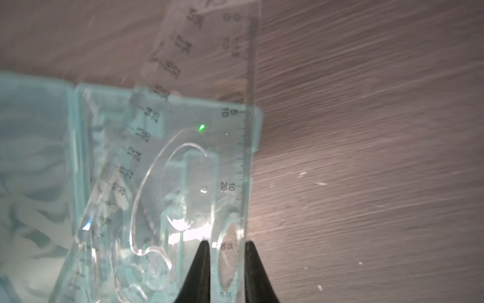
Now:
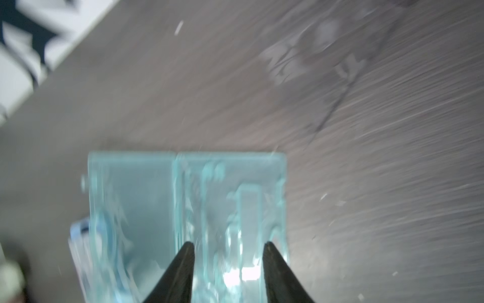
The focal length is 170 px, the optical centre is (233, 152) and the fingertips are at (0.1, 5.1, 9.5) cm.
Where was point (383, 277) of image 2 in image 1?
[346, 268]
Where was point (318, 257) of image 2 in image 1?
[280, 247]
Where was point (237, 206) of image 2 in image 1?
[182, 179]
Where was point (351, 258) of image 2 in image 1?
[318, 248]
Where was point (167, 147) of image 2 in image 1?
[58, 73]
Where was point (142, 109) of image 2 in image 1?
out of view
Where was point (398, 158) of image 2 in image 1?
[402, 132]
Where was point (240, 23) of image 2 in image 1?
out of view
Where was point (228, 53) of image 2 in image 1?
out of view
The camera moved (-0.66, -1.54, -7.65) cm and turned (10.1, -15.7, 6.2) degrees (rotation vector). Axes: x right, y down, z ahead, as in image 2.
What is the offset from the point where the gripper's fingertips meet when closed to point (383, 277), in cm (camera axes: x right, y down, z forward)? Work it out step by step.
In image 1: (346, 268)
Lens distortion: small
Without the rotation = (346, 268) rotated by (-10.1, 15.7, -6.2) degrees = (488, 346)
Shift in x = 488 - 383 = 105 px
Pixels from centre = 488 - 233 = 255 px
Depth = (focal length × move right - pixels from centre × move ahead) / shift = (170 × (-0.66) - 255 × (-7.65)) / 105 = (-112.2 - (-1950.75)) / 105 = 1838.55 / 105 = 17.5 cm
Right of the camera ≈ 15.5 cm
Down from the camera ≈ 12.0 cm
Offset = (right, down, depth) - fingertips = (15.5, 12.0, 17.5) - (0.1, 5.1, 9.5) = (15.4, 6.9, 8.0) cm
Is that point where the fingertips would close? no
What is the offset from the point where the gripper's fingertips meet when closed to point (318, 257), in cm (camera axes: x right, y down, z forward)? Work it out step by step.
In image 1: (280, 247)
Lens distortion: small
Without the rotation = (280, 247) rotated by (-10.1, 15.7, -6.2) degrees = (363, 300)
Shift in x = 363 - 318 = 45 px
Pixels from centre = 363 - 233 = 130 px
Depth = (focal length × move right - pixels from centre × move ahead) / shift = (170 × (-0.66) - 130 × (-7.65)) / 45 = (-112.2 - (-994.5)) / 45 = 882.3 / 45 = 19.6 cm
Right of the camera ≈ 9.8 cm
Down from the camera ≈ 11.3 cm
Offset = (right, down, depth) - fingertips = (9.8, 11.3, 19.6) - (0.1, 5.1, 9.5) = (9.7, 6.2, 10.1) cm
Is that point where the fingertips would close? no
